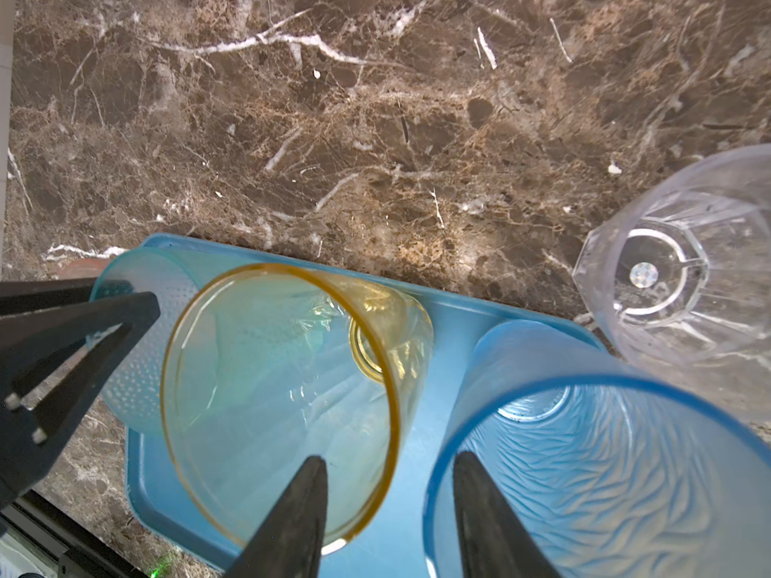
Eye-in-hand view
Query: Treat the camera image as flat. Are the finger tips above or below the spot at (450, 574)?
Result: Above
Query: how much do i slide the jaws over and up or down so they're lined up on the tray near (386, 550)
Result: Left: 0.2 centimeters, down: 19.3 centimeters
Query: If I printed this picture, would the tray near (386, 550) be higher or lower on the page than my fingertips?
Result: Lower
